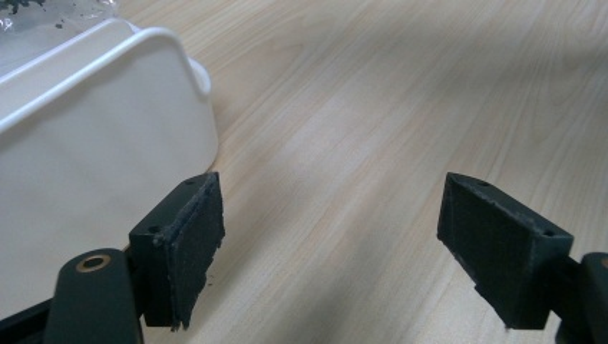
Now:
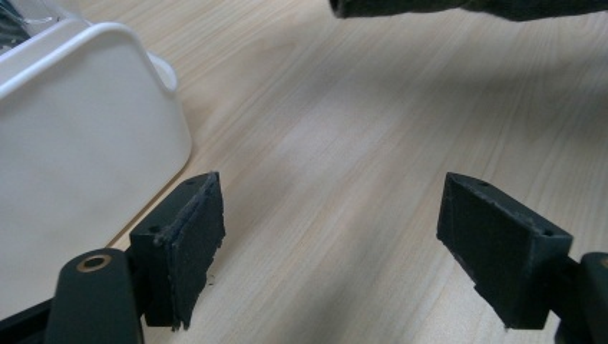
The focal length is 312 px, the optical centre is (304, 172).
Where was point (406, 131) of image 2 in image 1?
[413, 131]
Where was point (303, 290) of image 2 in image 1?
[310, 284]
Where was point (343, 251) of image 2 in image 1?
[350, 247]
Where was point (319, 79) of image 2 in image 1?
[327, 79]
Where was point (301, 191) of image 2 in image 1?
[310, 188]
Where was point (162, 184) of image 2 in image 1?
[174, 178]
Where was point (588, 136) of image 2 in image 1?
[593, 139]
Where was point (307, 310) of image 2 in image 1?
[314, 303]
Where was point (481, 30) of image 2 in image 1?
[487, 34]
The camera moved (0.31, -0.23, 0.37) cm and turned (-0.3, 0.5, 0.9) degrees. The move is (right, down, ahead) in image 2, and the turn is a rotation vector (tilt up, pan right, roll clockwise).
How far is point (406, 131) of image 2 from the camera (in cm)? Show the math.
Same point in image 1: (413, 131)
Lens distortion: small
With the camera's turn undone = (413, 131) rotated by (0.3, -0.5, -0.9) degrees = (409, 128)
Parallax in x = 409 - 406 = 3 px, too small to triangulate
Depth by eye ≈ 18.9 cm
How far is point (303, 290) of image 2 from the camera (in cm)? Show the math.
Same point in image 1: (310, 284)
Lens distortion: small
With the camera's turn undone = (310, 284) rotated by (0.3, -0.5, -0.9) degrees = (309, 282)
Parallax in y = 282 - 290 = -8 px, too small to triangulate
Depth by eye ≈ 14.3 cm
